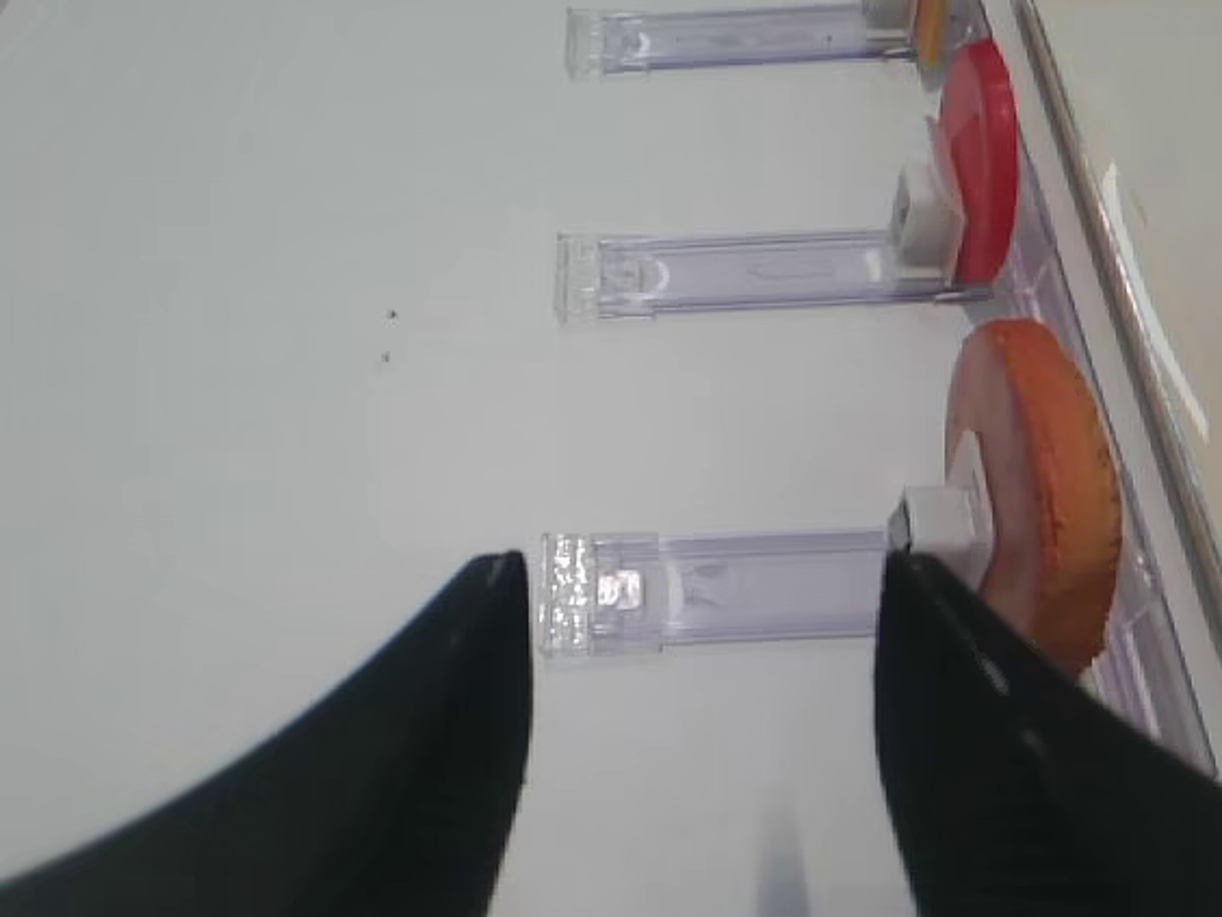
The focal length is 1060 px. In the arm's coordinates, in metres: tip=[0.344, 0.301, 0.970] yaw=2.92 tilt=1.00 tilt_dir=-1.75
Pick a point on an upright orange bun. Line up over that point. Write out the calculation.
Upright orange bun: at (1038, 493)
Spot straight below the gripper: (750, 902)
Error right in the image ≈ 0.069 m
Error up in the image ≈ 0.065 m
Image right, in the arm's axes = (cos(yaw), sin(yaw)) = (cos(2.92), sin(2.92)) = (-0.976, 0.220)
Image up, in the arm's axes = (-sin(yaw), cos(yaw)) = (-0.220, -0.976)
Move = error right × image right + error up × image up = 0.069 × (-0.976, 0.220) + 0.065 × (-0.220, -0.976) = (-0.082, -0.048) m
Target = tip + move = (0.344, 0.301) + (-0.082, -0.048) = (0.262, 0.253) m
Length of the move = √((-0.082)² + (-0.048)²) = 0.095 m
Lined up to begin with (within 0.02 m)? 0.095 ≥ 0.02, so no
